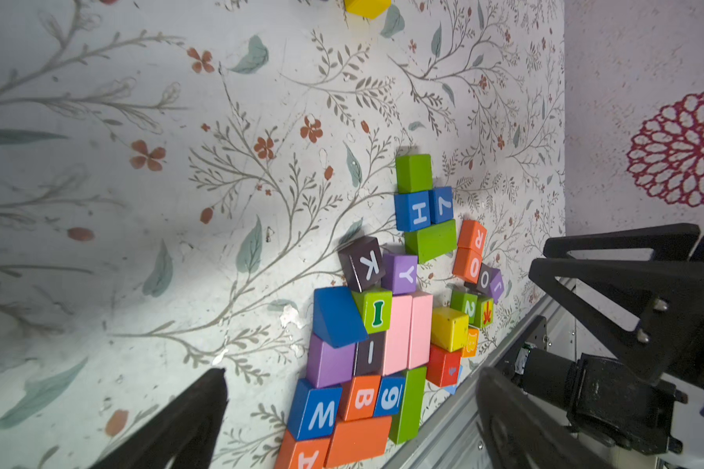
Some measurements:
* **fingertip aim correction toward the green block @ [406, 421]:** Right by 3.8 centimetres, down by 15.6 centimetres
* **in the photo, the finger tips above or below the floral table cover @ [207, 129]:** Below
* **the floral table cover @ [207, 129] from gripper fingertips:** 14.4 centimetres
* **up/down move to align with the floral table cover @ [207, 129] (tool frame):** Up by 7.0 centimetres
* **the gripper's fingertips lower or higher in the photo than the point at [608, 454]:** Higher
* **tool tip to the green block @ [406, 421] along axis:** 7.3 centimetres
